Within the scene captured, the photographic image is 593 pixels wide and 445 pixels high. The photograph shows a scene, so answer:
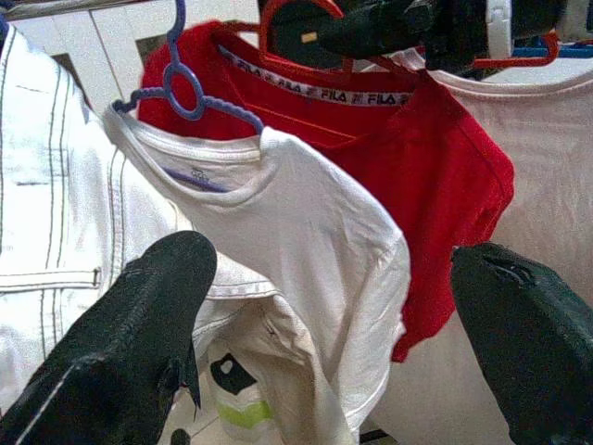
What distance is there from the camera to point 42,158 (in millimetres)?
214

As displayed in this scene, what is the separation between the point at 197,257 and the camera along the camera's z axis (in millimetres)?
94

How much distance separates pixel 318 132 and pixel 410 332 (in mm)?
221

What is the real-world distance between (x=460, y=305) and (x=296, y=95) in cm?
26.2

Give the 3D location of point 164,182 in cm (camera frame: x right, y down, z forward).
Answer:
(-12.2, -3.4, 33.4)

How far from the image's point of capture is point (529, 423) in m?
0.070

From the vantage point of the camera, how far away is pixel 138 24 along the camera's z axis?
2.458 feet

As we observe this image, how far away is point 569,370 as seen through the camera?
6.1cm

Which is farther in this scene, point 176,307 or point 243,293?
point 243,293

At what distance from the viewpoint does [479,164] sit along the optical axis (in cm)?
27.2

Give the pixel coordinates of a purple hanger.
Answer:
[186, 88]

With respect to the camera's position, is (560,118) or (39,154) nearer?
(39,154)

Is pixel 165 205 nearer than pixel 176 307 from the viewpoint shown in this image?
No

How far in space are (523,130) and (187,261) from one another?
1.146 ft

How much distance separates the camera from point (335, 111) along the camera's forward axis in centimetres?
31.5

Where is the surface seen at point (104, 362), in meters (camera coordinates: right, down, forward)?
(-0.030, 0.022, 0.057)

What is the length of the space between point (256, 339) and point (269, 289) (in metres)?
0.092

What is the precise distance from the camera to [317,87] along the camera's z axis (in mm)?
310
